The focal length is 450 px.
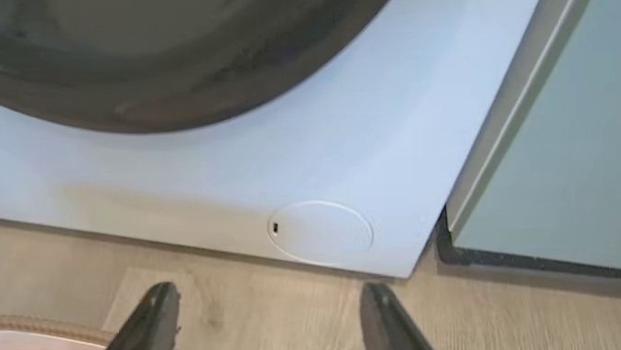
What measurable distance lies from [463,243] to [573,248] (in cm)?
10.8

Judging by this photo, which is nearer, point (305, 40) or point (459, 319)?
point (305, 40)

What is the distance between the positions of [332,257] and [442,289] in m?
0.150

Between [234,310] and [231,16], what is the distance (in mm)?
343

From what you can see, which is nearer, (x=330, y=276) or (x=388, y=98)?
(x=388, y=98)

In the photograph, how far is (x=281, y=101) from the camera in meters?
0.353

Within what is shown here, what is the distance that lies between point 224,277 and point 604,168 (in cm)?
39.4

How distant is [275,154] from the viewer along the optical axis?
15.61 inches

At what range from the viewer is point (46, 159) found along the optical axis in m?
0.439

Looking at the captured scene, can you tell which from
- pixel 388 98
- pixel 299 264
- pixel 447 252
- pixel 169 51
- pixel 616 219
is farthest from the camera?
pixel 299 264

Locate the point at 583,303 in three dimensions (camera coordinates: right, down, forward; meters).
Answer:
(0.327, 0.155, 0.563)

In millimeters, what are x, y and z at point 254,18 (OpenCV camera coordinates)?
(-34, -92, 276)

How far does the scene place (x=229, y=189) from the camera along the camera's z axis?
0.438 meters

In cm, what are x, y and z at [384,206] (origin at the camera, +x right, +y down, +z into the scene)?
(6.8, 3.0, 43.7)

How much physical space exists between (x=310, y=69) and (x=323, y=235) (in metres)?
0.232

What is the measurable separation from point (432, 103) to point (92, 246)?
443mm

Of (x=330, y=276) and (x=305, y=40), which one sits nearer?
(x=305, y=40)

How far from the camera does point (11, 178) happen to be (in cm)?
46.9

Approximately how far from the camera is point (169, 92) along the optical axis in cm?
31.6

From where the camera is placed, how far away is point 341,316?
0.518 meters

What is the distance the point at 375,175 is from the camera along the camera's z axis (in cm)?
40.7

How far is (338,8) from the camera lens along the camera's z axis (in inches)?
10.22

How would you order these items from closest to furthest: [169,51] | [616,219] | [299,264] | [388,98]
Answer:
[169,51], [388,98], [616,219], [299,264]
